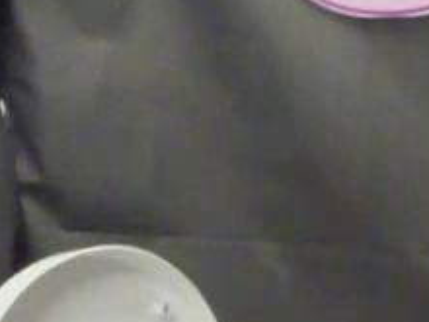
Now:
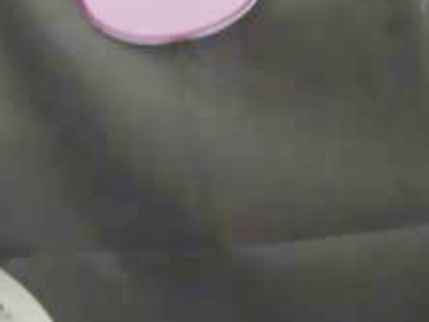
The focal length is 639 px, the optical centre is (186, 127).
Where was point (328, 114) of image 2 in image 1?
out of view
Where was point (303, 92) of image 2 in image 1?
out of view
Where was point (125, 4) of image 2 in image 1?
out of view
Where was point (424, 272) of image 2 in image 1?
out of view
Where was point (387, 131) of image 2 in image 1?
out of view
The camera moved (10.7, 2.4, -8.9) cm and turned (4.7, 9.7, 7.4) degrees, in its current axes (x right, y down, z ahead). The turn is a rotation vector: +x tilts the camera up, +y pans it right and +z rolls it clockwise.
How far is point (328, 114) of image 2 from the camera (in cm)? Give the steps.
In image 1: out of view, so can't triangulate
Depth ~ 79.6 cm
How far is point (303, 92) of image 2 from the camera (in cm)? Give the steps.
In image 1: out of view, so can't triangulate
Depth ~ 80.0 cm
